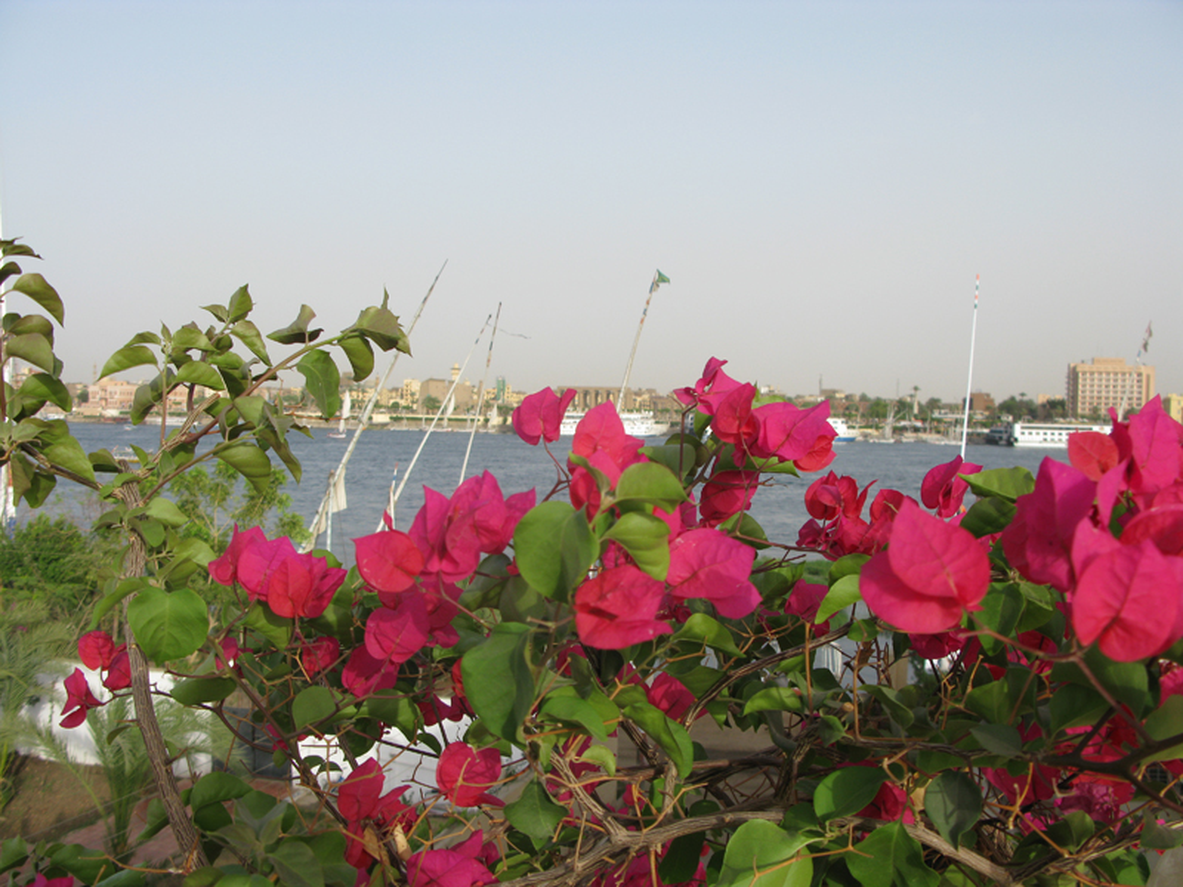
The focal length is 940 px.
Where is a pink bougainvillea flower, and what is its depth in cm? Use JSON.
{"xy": [924, 574], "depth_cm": 37.8}
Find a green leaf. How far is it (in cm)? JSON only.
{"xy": [500, 679], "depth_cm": 38.0}
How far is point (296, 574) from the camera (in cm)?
39.3
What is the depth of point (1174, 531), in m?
0.378
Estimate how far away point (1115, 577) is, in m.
0.376
